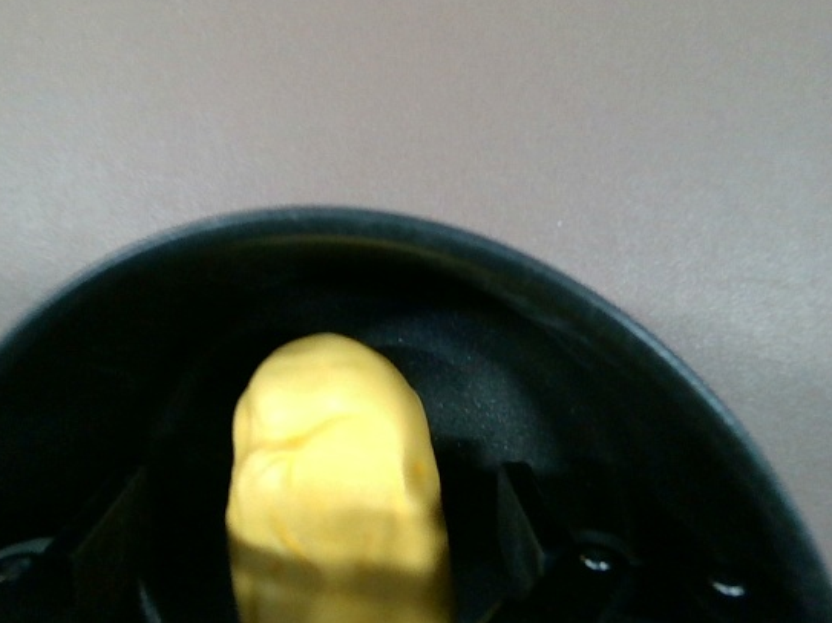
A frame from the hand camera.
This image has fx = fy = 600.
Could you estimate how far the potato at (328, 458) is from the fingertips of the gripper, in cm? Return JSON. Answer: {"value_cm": 3.5}
